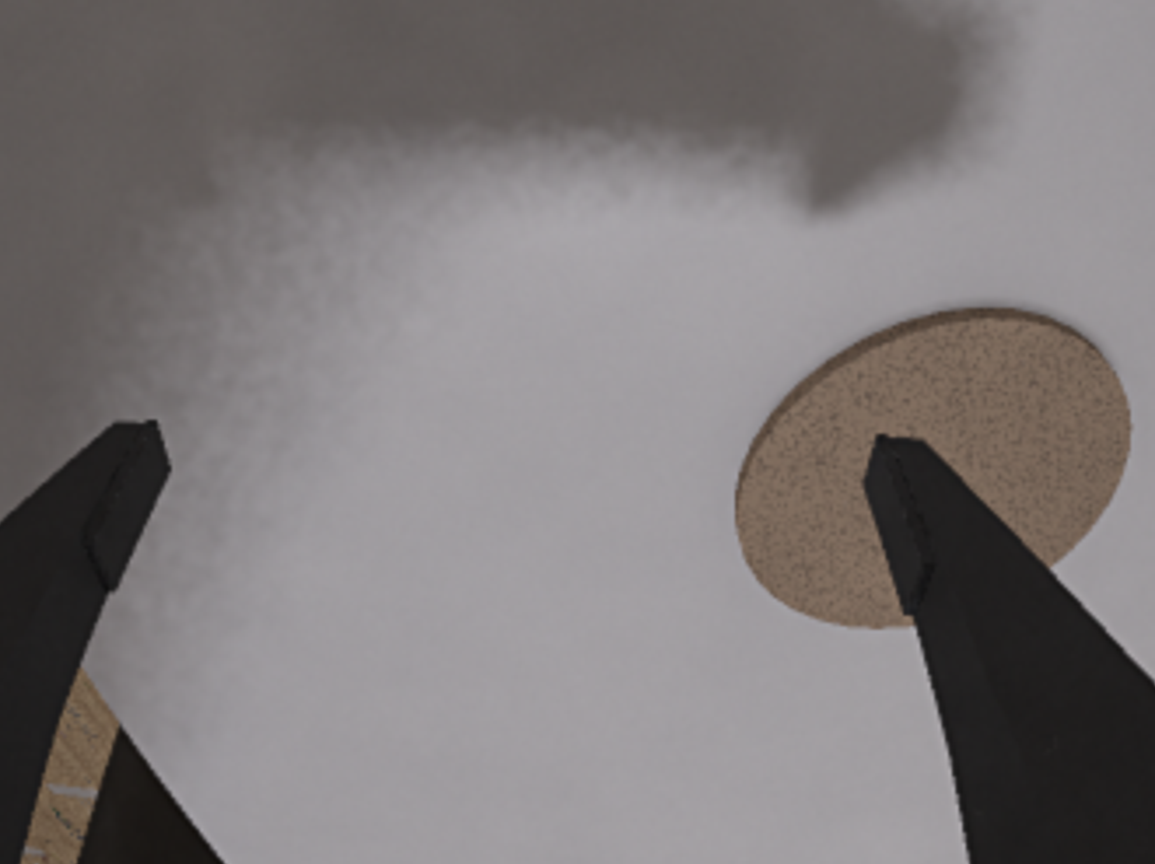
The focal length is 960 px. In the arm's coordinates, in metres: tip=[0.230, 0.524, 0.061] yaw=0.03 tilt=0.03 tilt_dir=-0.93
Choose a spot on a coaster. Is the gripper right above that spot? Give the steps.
Coaster: at (974, 404)
Going straight down, the gripper lands at: (523, 254)
Error right in the image ~ 0.087 m
Error up in the image ~ -0.029 m
Image right, in the arm's axes = (cos(yaw), sin(yaw)) = (cos(0.03), sin(0.03)) = (1.000, 0.030)
Image up, in the arm's axes = (-sin(yaw), cos(yaw)) = (-0.030, 1.000)
Move = error right * image right + error up * image up = 0.087 * (1.000, 0.030) + (-0.029) * (-0.030, 1.000) = (0.088, -0.026) m
Goal = tip + move = (0.230, 0.524) + (0.088, -0.026) = (0.318, 0.498) m
Length of the move = sqrt(0.088**2 + (-0.026)**2) = 0.092 m
Lined up (within 0.02 m)? 0.092 >= 0.02, so no
